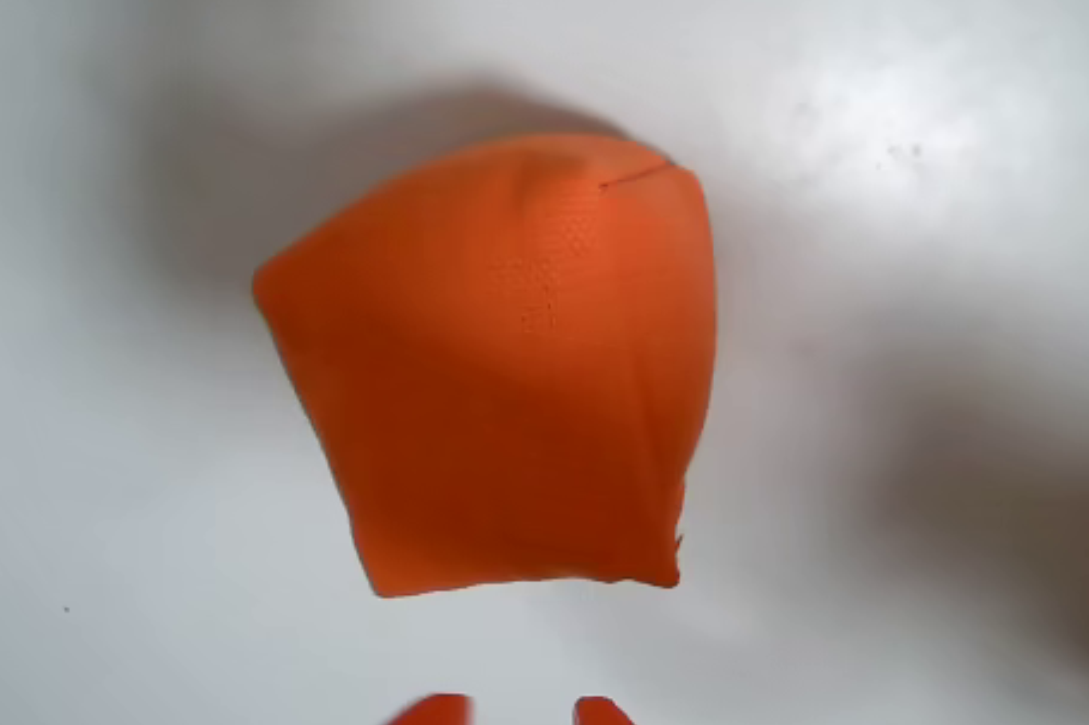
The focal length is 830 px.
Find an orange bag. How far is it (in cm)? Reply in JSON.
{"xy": [503, 372], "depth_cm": 10.7}
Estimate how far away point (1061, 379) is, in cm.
15.7
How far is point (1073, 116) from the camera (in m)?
0.144
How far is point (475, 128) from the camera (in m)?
0.175
